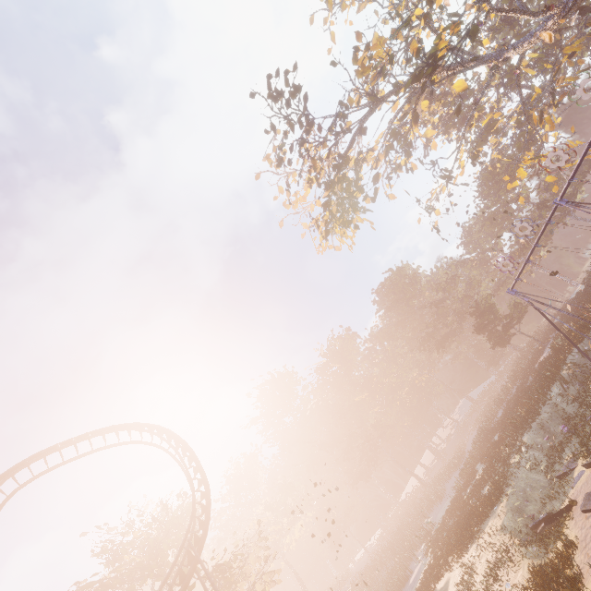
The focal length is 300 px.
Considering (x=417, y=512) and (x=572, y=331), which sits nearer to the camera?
(x=572, y=331)

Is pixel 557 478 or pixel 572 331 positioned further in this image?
pixel 572 331

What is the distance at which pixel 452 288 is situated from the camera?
162ft

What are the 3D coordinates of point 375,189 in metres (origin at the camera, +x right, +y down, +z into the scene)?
(7.31, -9.68, 27.05)

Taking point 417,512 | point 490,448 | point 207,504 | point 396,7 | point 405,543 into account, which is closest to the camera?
point 207,504

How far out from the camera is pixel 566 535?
11.0 metres

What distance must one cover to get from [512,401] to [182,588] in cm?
3567

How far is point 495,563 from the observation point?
12.9m

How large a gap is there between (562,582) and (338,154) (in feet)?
80.8

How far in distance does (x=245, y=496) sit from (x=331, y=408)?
23.4 m

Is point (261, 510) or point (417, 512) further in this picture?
point (261, 510)

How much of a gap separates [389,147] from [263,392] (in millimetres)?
60958

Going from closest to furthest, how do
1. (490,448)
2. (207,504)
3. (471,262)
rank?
(207,504) < (490,448) < (471,262)

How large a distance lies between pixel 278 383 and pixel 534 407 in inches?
2233

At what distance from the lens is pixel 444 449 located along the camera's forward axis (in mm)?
75688

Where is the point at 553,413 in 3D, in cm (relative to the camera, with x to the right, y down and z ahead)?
(1692, 772, 1938)

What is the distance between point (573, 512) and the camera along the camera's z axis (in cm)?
1193

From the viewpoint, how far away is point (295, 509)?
52594 mm

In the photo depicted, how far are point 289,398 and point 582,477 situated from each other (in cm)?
6123

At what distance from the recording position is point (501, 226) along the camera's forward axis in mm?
49344

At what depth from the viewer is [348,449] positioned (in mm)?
55719

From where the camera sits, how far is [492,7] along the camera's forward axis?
1633 cm

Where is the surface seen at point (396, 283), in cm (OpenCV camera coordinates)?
(2021, -231, 5906)
